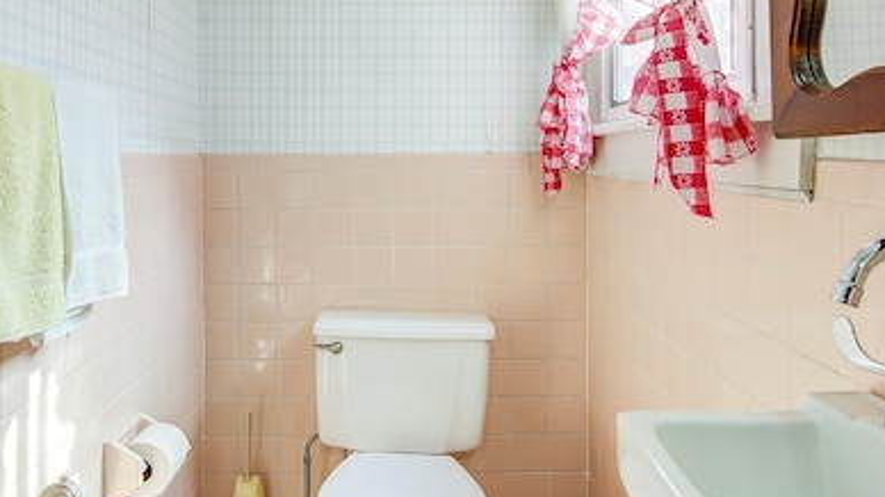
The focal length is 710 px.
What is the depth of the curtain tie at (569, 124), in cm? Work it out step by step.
Edge pixels: (554, 64), (562, 188)
Physical size ≈ 34.1 cm
Apparent size = √((562 − 554)² + (188 − 64)²) = 124 px
Depth = focal length × physical size / apparent size = 710 × 34.1 / 124 = 195.2 cm
